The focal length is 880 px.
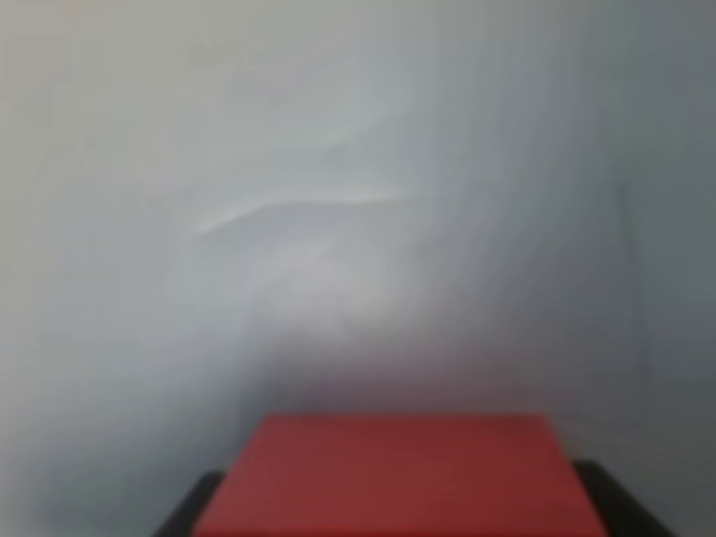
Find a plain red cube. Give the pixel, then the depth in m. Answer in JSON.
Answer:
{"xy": [404, 517], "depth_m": 0.103}

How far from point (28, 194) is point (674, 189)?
0.308 feet

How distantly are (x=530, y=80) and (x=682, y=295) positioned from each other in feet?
0.12

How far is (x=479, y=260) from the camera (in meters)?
0.13

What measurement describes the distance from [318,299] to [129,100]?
0.04 metres

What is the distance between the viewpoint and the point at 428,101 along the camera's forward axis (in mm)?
126

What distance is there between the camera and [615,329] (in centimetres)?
12.7

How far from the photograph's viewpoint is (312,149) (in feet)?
0.42

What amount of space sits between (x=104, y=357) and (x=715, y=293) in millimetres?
91

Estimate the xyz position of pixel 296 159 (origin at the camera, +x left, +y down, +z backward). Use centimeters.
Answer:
(0.9, -1.6, -13.0)

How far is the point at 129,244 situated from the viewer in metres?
0.13

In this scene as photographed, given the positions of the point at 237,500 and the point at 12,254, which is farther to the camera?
the point at 12,254

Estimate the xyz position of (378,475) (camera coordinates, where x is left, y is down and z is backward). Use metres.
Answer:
(-0.003, 0.027, -0.114)

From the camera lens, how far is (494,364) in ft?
0.42

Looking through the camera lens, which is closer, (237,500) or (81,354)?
(237,500)

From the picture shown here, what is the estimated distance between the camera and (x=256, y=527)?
0.10 metres

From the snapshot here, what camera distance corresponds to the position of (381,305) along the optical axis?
13.0 cm
